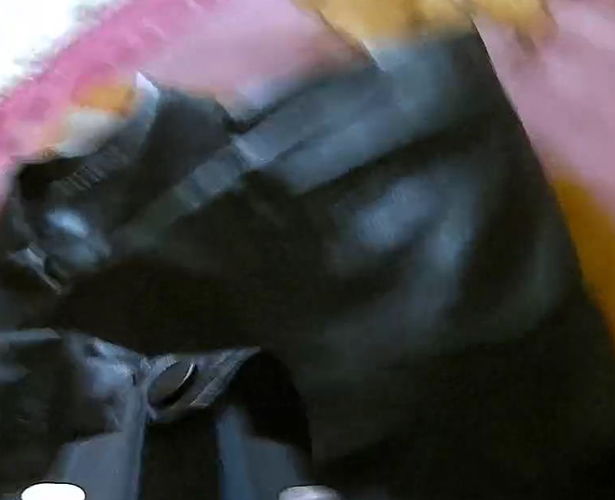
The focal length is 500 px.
Could you estimate how far the black jacket located at 345,235 is from the camera? A rough figure will do. Reply in plain English.

Maybe 17 cm.

distance from camera to point 159,205? A rough figure will do. Reply in plain English.

Close to 22 cm.

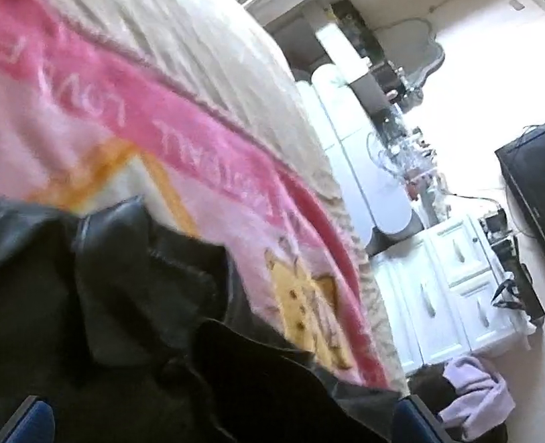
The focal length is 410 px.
Could you estimate how far point 484,52 is from the camera? A rough figure will do. Reply in plain English.

Maybe 218 cm.

distance from camera to point 331,354? A rough figure will do. Reply in plain English.

Close to 57 cm.

